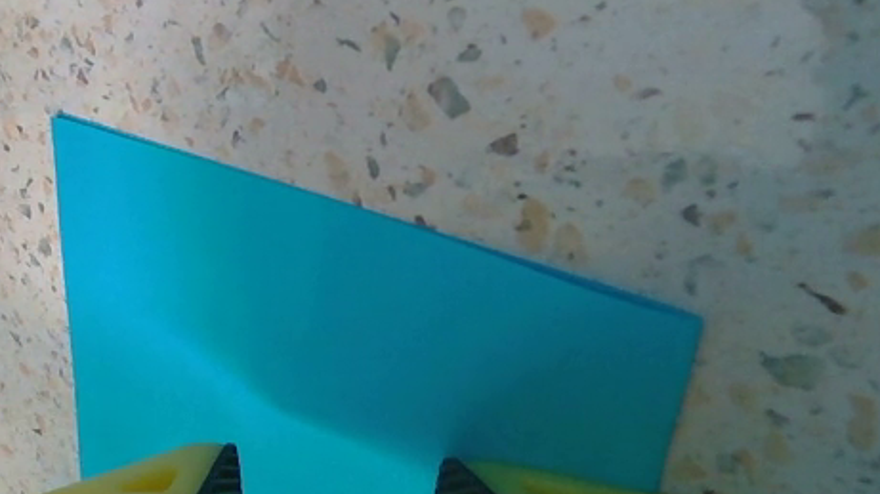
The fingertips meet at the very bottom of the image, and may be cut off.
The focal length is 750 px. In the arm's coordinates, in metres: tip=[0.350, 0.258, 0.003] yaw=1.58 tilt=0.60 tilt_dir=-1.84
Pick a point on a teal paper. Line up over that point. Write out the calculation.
Teal paper: at (308, 329)
Where the gripper would land: (373, 459)
Error right in the picture: about -0.010 m
Error up in the picture: about 0.016 m
Picture right, in the arm's axes = (cos(yaw), sin(yaw)) = (cos(1.58), sin(1.58)) = (-0.009, 1.000)
Picture up, in the arm's axes = (-sin(yaw), cos(yaw)) = (-1.000, -0.009)
Move = error right * picture right + error up * picture up = -0.010 * (-0.009, 1.000) + 0.016 * (-1.000, -0.009) = (-0.016, -0.010) m
Target = tip + move = (0.350, 0.258) + (-0.016, -0.010) = (0.334, 0.248) m
Distance to move = sqrt((-0.016)^2 + (-0.010)^2) = 0.019 m
Lined up to begin with (within 0.02 m)? 0.019 < 0.02, so yes
